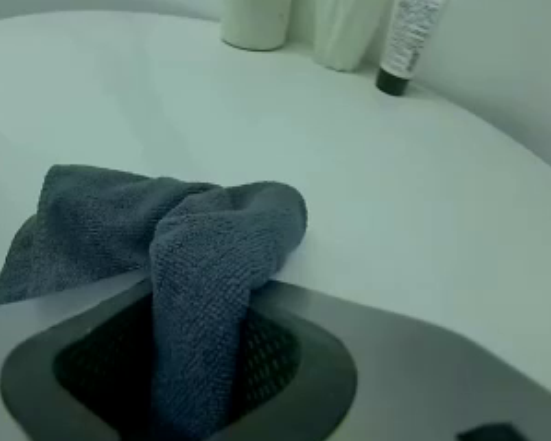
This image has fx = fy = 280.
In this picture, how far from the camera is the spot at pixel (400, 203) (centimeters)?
19.1 centimeters
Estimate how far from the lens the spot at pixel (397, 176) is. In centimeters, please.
20.6 centimeters
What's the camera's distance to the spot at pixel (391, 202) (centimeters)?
19.0 centimeters
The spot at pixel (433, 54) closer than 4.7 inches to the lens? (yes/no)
no
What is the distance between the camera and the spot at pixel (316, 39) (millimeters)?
274 millimeters
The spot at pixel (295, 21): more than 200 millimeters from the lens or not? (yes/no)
yes
